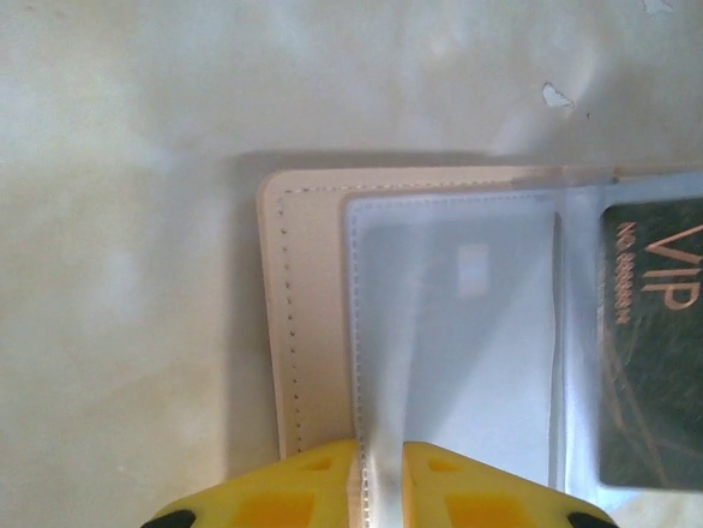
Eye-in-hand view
> If the end effector should aim straight at the black card, what in-plane move is needed, in m? Number only. Count right and down as positive.
(+0.07, -0.01)
> whats the distance to the card holder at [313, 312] from the gripper fingers
Report lengths in m. Number only.
0.03
> Along the viewing direction, how far away is the black card, in m? Number only.
0.11
